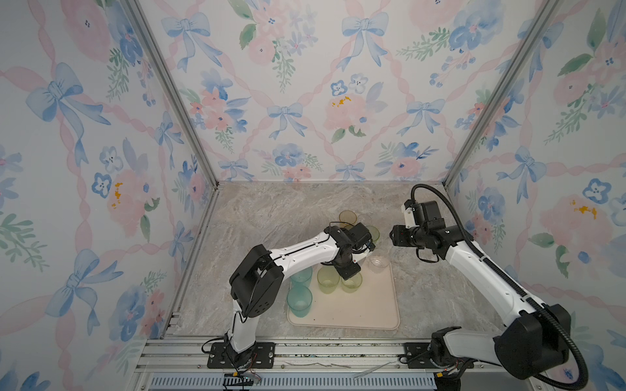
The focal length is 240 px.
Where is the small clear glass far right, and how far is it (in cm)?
(379, 259), 94.7 cm
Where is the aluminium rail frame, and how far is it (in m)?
(300, 366), 0.740 m
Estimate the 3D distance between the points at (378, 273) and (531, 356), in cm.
53.4
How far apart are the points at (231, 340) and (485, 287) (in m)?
0.60
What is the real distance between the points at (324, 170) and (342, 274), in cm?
62.0
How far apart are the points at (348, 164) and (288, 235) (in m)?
0.47
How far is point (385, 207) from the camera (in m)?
1.16
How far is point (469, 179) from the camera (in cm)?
112.8
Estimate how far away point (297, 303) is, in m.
0.85
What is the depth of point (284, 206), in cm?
115.4
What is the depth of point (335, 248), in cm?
60.0
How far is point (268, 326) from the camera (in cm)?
81.4
